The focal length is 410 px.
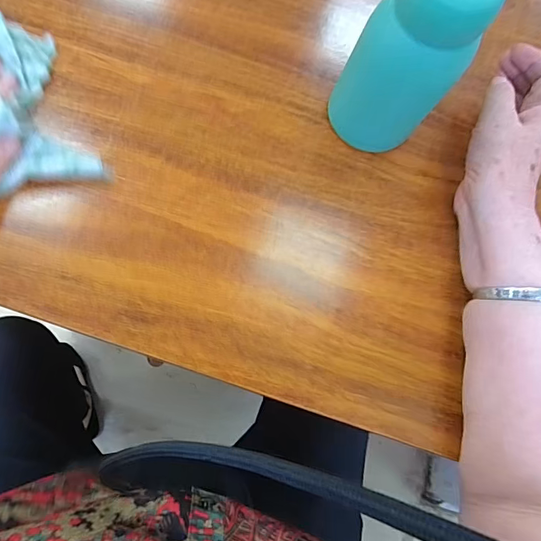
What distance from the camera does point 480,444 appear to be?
296 mm

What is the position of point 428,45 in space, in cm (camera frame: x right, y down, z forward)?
(9.9, -14.4, 28.8)

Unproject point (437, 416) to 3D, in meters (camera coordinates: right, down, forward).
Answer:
(0.121, 0.110, 0.319)

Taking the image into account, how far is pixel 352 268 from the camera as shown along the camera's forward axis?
341 mm

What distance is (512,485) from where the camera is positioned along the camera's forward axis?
0.912ft

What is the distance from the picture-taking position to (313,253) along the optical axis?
0.338 metres

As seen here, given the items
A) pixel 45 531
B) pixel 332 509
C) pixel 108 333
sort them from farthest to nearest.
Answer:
pixel 332 509
pixel 108 333
pixel 45 531

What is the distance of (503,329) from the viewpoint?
29.8 cm

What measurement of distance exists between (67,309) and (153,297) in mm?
65

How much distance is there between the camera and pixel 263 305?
0.317 metres

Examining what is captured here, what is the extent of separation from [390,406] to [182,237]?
0.205 meters

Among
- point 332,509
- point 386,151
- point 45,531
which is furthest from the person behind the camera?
point 332,509

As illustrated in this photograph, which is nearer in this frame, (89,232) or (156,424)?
(89,232)

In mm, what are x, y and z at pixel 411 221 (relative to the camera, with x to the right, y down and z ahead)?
(114, -40, 365)

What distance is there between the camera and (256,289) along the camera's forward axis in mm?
320

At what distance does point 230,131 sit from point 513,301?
0.248m

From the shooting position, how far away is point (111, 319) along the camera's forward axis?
29.1cm

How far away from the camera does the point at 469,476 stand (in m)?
0.297

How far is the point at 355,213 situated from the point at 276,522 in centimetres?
24.7

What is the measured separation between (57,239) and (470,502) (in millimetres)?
353

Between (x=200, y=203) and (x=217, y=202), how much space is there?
0.014 meters

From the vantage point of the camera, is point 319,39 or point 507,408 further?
point 319,39

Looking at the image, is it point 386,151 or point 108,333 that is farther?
point 386,151
